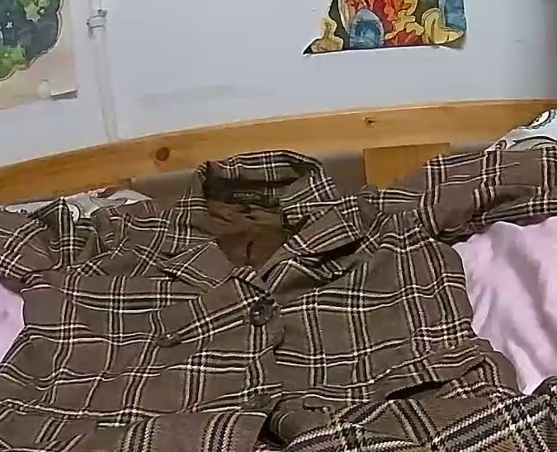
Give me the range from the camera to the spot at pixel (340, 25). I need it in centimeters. ~86.9 cm
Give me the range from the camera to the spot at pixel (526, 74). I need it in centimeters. ~85.3 cm
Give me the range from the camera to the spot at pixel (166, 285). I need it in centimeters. ~65.7 cm
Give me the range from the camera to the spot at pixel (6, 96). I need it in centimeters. ~92.6 cm
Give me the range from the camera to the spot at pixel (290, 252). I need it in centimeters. ~61.9 cm
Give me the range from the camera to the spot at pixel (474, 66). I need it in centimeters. ~86.1 cm
